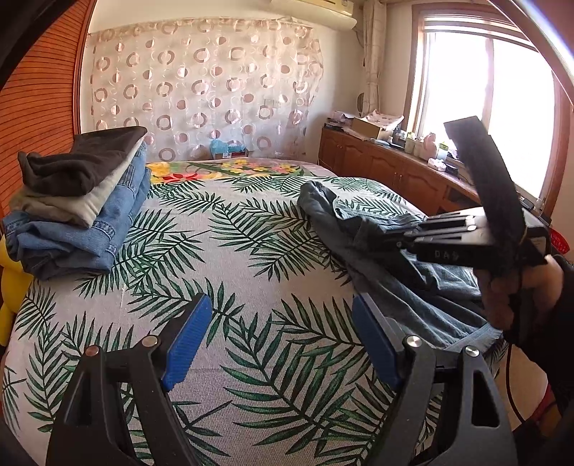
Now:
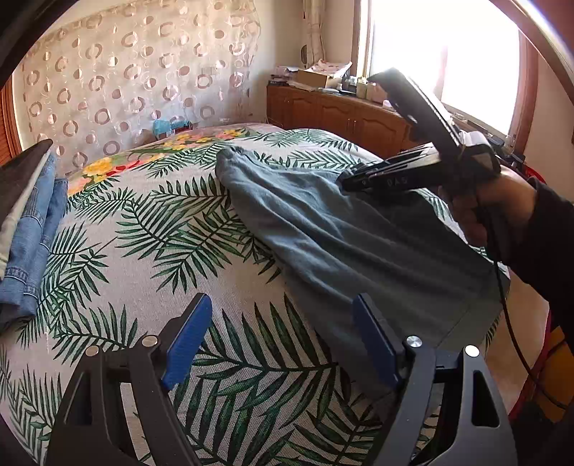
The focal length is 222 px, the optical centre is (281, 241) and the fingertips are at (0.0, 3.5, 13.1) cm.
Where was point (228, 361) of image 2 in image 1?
[312, 332]
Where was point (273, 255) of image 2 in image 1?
[346, 268]
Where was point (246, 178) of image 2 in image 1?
[325, 211]
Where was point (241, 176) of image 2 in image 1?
[322, 208]
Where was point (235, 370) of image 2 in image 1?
[317, 339]
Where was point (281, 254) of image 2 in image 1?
[357, 268]
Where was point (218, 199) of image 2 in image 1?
[300, 222]
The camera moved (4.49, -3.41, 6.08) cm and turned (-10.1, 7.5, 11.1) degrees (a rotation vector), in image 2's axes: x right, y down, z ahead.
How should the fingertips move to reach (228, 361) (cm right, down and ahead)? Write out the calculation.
Same point in image 1: (312, 332)
Lens distortion: too large to triangulate
Estimated depth: about 11.7 cm
Right of the camera: about -3.2 cm
Down from the camera: about 7.3 cm
From the fingertips = (right, down, depth) - fingertips = (-3.2, 7.3, 11.7) - (0.0, 3.5, 13.1) = (-3.2, 3.8, -1.4) cm
If I closed now, would that point be between the fingertips? no
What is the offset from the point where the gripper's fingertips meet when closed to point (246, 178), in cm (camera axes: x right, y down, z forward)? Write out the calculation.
Same point in image 1: (325, 211)
Lens distortion: small
Corrected for the turn = (325, 211) rotated by (10.1, -7.5, -11.1) degrees = (286, 165)
Disparity in x = 286 - 246 = 40 px
Pixels from centre = 286 - 281 = 5 px
Depth = (focal length * move right - pixels from centre * move ahead) / disparity = (222 * 4.49 - 5 * 6.08) / 40 = (996.78 - 30.4) / 40 = 966.38 / 40 = 24.2 cm
Right of the camera: about -3.9 cm
Down from the camera: about -7.1 cm
From the fingertips = (right, down, depth) - fingertips = (-3.9, -7.1, 24.2) - (0.0, 3.5, 13.1) = (-3.9, -10.6, 11.1) cm
If I closed now, would that point be between the fingertips? no
